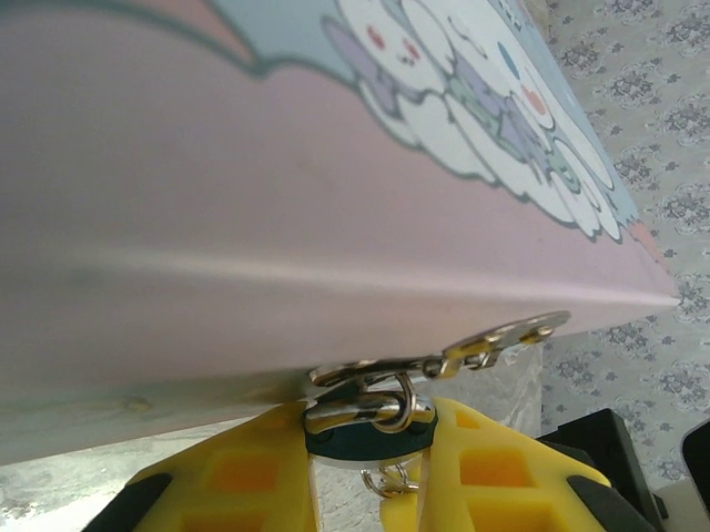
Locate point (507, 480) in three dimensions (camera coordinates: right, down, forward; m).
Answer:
(0.024, 0.034, 0.068)

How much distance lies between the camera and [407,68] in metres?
0.066

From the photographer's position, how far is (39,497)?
11.9 centimetres

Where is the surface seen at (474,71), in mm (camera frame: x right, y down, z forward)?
(24, -38, 85)

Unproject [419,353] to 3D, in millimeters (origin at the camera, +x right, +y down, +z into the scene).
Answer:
(12, 15, 75)

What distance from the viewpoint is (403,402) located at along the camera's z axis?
75 mm

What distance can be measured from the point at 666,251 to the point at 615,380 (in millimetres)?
181

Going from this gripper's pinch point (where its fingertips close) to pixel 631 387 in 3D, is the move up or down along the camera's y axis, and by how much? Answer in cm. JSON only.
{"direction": "down", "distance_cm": 12.5}

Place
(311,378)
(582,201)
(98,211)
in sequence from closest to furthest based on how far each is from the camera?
(98,211) < (311,378) < (582,201)

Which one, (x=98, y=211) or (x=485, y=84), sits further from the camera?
(x=485, y=84)

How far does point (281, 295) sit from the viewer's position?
4.0 cm

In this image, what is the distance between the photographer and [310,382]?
0.245ft

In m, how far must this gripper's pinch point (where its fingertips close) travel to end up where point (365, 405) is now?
0.022

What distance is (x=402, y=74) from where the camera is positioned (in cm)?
6.4

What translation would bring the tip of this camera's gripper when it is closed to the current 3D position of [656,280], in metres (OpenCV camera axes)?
(0.078, -0.031, 0.021)

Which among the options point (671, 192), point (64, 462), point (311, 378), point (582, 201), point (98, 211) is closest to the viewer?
point (98, 211)

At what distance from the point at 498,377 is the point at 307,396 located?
1.409 feet

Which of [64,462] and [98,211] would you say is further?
[64,462]

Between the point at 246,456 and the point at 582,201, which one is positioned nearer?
the point at 246,456

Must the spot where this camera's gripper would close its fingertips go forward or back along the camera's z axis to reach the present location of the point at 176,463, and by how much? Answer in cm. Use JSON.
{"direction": "back", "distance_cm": 2.6}

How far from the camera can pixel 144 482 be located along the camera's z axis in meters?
0.062

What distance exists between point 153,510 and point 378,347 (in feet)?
0.120

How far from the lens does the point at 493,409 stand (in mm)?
459

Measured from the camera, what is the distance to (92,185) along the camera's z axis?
3.1 centimetres

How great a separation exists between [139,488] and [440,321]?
48mm

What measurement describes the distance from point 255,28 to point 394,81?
0.022 meters
